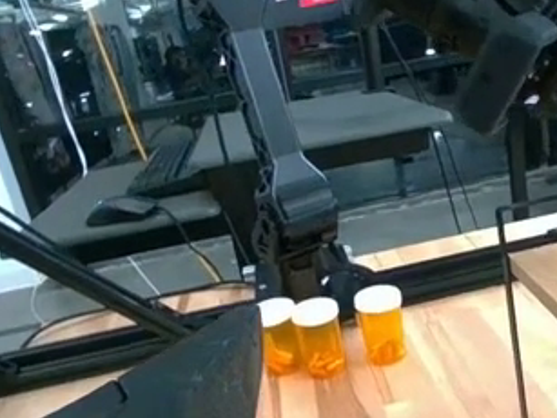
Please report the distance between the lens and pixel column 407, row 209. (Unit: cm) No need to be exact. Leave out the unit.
355
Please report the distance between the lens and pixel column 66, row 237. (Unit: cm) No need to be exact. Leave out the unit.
101
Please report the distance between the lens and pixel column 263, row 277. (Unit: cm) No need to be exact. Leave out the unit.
69
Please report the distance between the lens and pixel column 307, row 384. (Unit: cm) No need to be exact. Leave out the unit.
56
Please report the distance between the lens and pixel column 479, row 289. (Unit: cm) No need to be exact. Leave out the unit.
66
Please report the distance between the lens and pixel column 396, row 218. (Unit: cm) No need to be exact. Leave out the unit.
346
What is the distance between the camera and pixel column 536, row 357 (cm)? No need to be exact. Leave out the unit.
51
